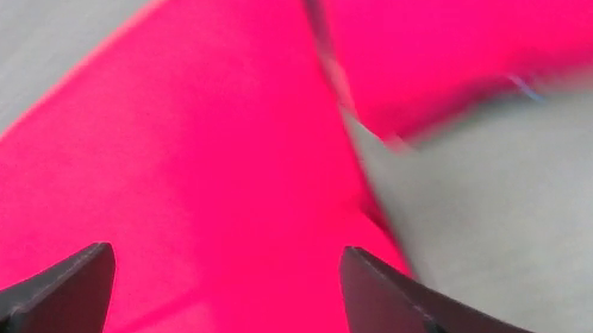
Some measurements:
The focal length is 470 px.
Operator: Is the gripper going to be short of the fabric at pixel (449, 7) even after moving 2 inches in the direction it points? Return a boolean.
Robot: true
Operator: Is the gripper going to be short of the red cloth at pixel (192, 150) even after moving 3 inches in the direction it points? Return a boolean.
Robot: true
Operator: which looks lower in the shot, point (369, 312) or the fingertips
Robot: point (369, 312)
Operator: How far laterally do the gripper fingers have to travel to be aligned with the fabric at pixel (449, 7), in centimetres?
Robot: right by 7.8 centimetres
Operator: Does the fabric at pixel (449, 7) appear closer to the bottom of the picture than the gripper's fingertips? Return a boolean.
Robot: false
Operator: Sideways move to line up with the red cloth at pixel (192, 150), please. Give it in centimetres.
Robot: left by 2.6 centimetres
